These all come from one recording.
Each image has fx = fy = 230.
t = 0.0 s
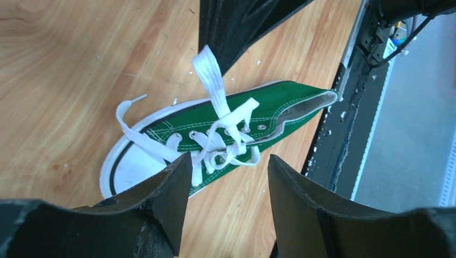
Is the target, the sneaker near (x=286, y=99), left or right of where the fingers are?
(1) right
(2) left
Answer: (1)
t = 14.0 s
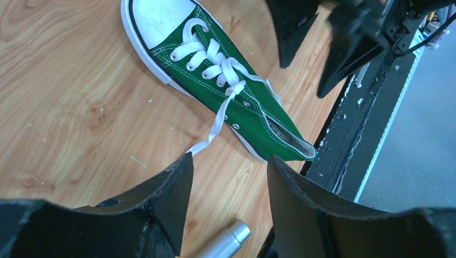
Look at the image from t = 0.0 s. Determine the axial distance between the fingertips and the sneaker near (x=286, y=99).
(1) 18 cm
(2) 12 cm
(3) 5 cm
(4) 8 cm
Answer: (2)
